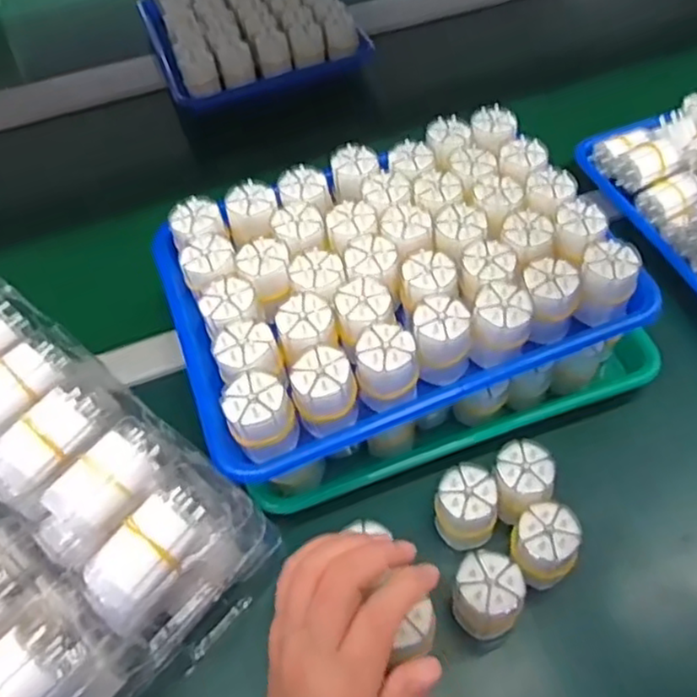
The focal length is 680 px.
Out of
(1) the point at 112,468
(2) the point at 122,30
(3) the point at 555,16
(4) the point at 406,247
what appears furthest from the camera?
(2) the point at 122,30

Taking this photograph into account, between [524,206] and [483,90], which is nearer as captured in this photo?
[524,206]

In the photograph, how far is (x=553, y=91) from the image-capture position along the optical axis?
2.638ft

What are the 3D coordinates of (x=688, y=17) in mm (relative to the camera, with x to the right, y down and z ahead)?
(360, -350, 671)

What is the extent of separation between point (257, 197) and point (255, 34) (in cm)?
37.4

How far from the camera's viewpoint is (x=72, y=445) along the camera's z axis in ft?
1.435

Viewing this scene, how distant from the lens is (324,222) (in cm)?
50.0

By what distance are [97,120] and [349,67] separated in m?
0.314

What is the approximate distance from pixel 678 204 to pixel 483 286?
0.932 ft

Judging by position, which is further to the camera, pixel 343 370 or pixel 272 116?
pixel 272 116

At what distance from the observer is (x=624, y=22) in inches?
28.24

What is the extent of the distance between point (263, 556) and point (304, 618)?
120 mm

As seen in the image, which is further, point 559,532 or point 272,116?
point 272,116

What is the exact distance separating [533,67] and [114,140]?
1.709ft

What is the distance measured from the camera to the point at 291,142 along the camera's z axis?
0.875 m

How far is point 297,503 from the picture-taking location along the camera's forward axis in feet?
1.620

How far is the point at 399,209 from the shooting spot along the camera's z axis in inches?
19.64

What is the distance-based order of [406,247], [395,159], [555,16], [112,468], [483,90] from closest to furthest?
[112,468] < [406,247] < [395,159] < [555,16] < [483,90]

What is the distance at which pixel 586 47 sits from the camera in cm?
75.7

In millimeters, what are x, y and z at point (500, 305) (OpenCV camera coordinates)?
(101, -29, 439)

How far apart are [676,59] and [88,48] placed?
3.837ft

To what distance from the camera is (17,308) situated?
502 mm

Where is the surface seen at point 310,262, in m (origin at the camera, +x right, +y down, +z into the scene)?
(-0.026, -0.061, 0.474)
